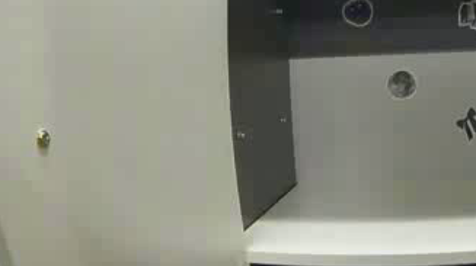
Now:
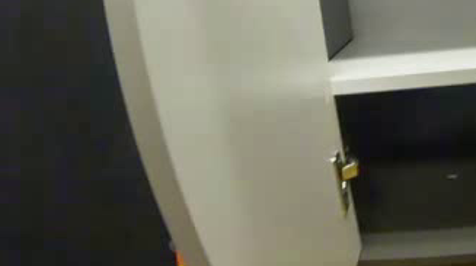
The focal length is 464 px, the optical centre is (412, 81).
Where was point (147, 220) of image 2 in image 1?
out of view
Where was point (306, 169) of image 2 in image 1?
out of view
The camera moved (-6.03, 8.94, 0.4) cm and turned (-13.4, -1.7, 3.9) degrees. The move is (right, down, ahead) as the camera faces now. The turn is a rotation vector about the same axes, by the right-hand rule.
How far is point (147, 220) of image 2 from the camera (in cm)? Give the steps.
Match in image 1: out of view, so can't triangulate
Depth by eye ≈ 87.5 cm
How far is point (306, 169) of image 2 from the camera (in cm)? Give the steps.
Match in image 1: out of view, so can't triangulate
Depth by eye ≈ 33.3 cm
